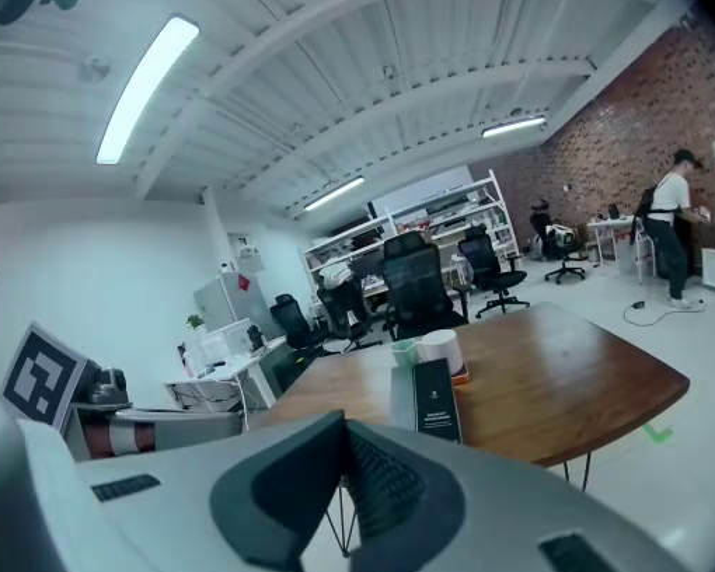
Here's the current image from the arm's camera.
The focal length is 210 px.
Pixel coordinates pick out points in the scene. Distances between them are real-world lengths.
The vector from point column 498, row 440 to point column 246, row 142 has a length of 2.91 metres.
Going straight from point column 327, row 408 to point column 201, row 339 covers 1.31 metres.
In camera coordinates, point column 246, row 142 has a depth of 1.97 metres.
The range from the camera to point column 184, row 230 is 2.00 metres.
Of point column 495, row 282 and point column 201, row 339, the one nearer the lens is point column 201, row 339.
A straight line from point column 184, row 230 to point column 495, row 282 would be 3.51 metres long.
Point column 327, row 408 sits 0.49 metres from the camera.
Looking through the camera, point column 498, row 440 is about 0.24 metres away.
